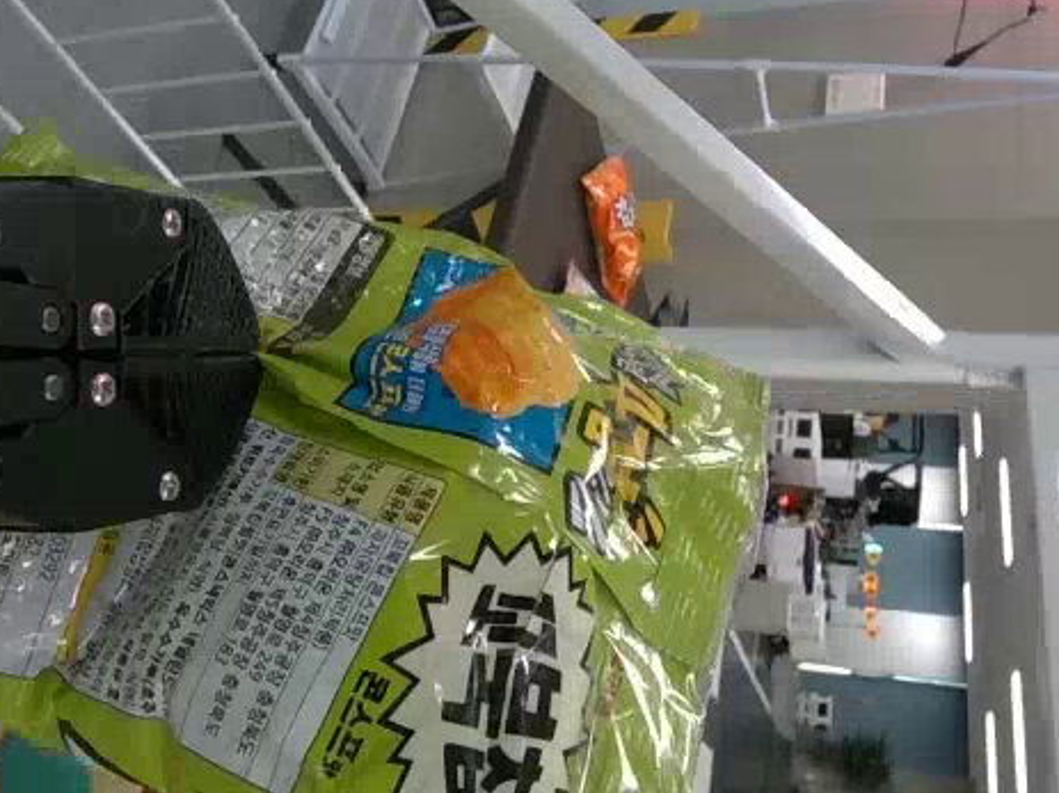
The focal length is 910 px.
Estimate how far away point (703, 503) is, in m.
0.19
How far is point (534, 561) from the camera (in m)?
0.15
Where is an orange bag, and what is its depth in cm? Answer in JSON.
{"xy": [609, 183], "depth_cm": 157.1}
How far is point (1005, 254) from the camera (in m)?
1.64
